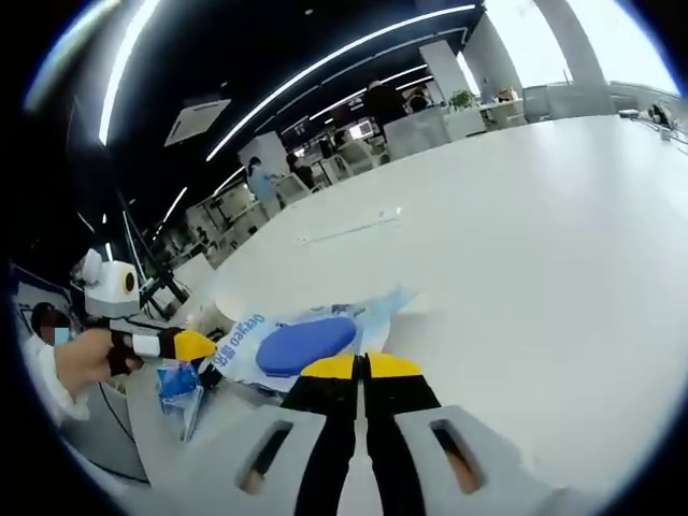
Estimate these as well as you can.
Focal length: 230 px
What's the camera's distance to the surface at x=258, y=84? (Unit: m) Its depth is about 2.772 m.
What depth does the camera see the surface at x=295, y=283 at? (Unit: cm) That's 35.4 cm.
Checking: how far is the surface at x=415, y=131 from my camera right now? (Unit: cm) The surface at x=415, y=131 sits about 136.6 cm away.
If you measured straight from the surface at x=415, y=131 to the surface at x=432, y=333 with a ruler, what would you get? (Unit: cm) 152.8 cm or so.
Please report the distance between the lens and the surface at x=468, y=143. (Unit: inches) I'd estimate 25.7 in.
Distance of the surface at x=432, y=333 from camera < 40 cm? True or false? true
